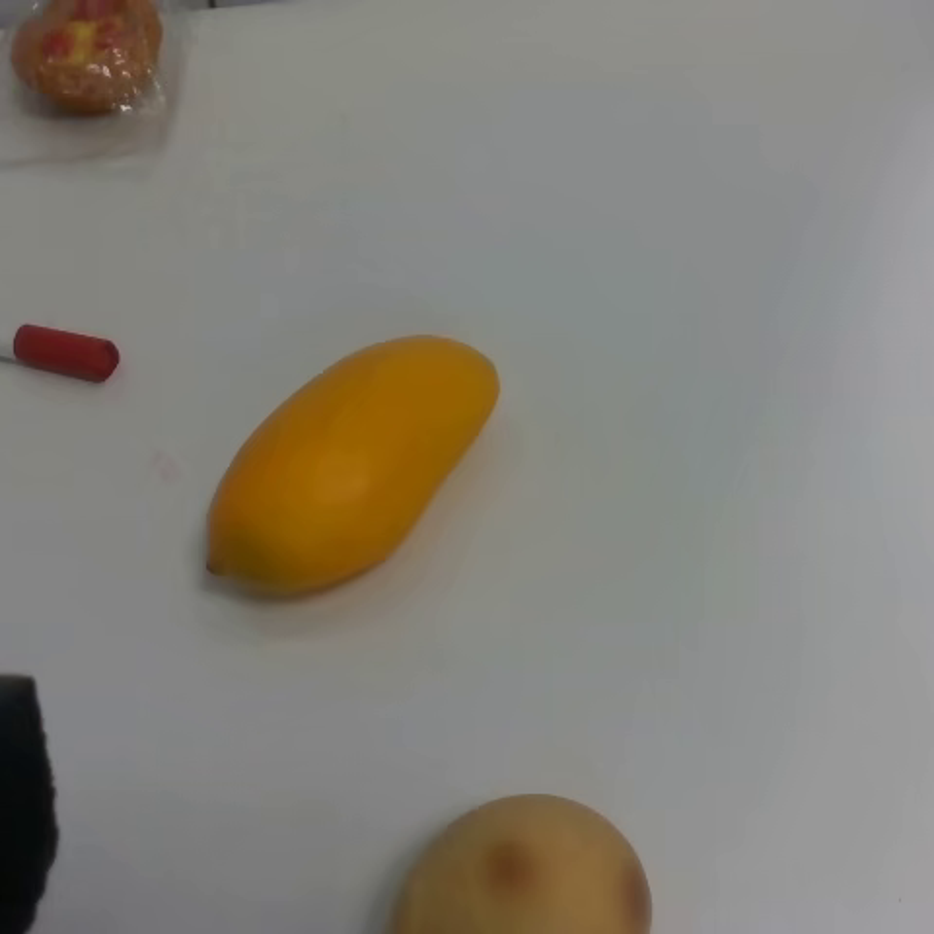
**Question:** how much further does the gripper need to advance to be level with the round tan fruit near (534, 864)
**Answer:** 15.0 cm

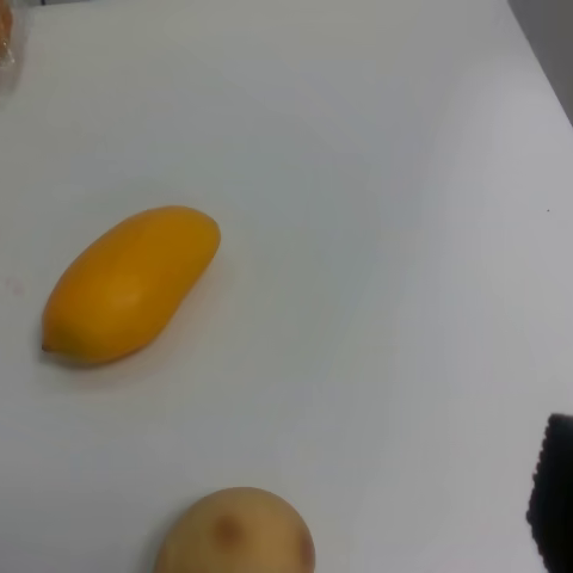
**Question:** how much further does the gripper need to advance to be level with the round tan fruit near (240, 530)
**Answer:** 15.0 cm

